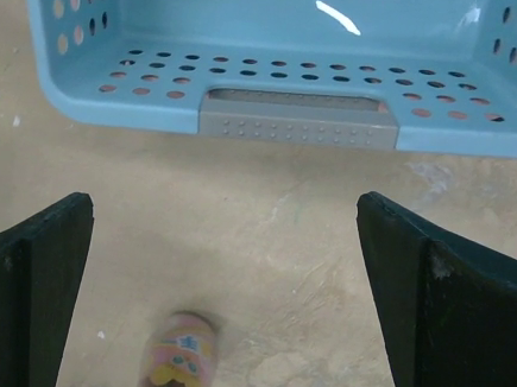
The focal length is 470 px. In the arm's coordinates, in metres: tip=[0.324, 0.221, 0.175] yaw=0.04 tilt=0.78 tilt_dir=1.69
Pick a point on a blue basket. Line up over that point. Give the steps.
Blue basket: pixel (379, 4)
Spot straight below the gripper: (244, 147)
Offset right in the image ≈ 0.080 m
Offset up in the image ≈ 0.087 m
Image right, in the arm's axes = (cos(yaw), sin(yaw)) = (cos(0.04), sin(0.04)) = (0.999, 0.040)
Image up, in the arm's axes = (-sin(yaw), cos(yaw)) = (-0.040, 0.999)
Move = offset right × image right + offset up × image up = 0.080 × (0.999, 0.040) + 0.087 × (-0.040, 0.999) = (0.076, 0.090) m
Target = tip + move = (0.324, 0.221) + (0.076, 0.090) = (0.400, 0.311) m
Length of the move = √(0.076² + 0.090²) = 0.118 m
Lined up already (within 0.02 m)? 0.118 ≥ 0.02, so no
